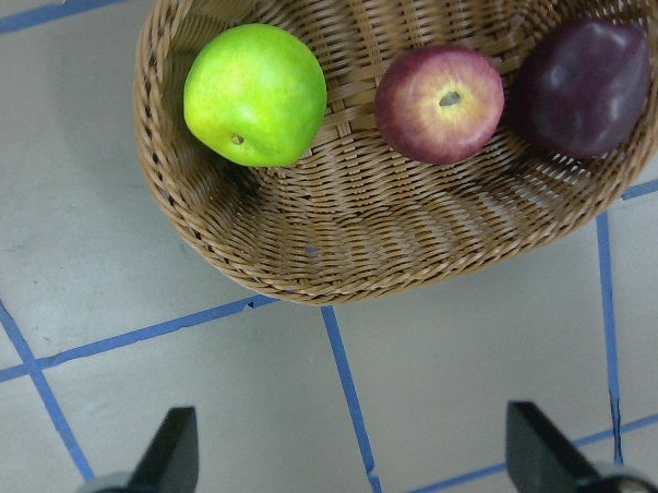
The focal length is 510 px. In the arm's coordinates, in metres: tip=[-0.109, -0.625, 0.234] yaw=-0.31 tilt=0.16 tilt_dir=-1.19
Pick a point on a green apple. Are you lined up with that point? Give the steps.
Green apple: pixel (254, 94)
Where the gripper would land: (298, 249)
Offset right in the picture ≈ -0.025 m
Offset up in the picture ≈ 0.101 m
Picture right, in the arm's axes = (cos(yaw), sin(yaw)) = (cos(-0.31), sin(-0.31)) = (0.952, -0.305)
Picture up, in the arm's axes = (-sin(yaw), cos(yaw)) = (0.305, 0.952)
Move = offset right · picture right + offset up · picture up = -0.025 · (0.952, -0.305) + 0.101 · (0.305, 0.952) = (0.007, 0.104) m
New position = tip + move = (-0.109, -0.625) + (0.007, 0.104) = (-0.102, -0.521) m
Distance to move = √(0.007² + 0.104²) = 0.104 m
Lined up (within 0.02 m)? 0.104 ≥ 0.02, so no
